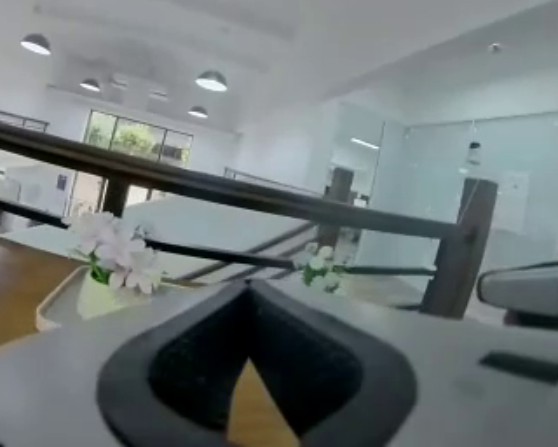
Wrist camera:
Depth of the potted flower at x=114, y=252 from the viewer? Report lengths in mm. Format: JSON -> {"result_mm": 334}
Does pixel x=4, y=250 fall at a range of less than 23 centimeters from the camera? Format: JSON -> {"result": false}
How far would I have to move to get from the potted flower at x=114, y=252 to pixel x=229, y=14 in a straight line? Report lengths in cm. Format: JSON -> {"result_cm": 426.2}
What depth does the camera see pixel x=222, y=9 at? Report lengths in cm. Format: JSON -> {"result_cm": 303.1}
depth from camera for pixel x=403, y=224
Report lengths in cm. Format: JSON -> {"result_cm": 102.5}
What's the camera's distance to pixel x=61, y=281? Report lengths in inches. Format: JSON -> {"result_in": 17.6}
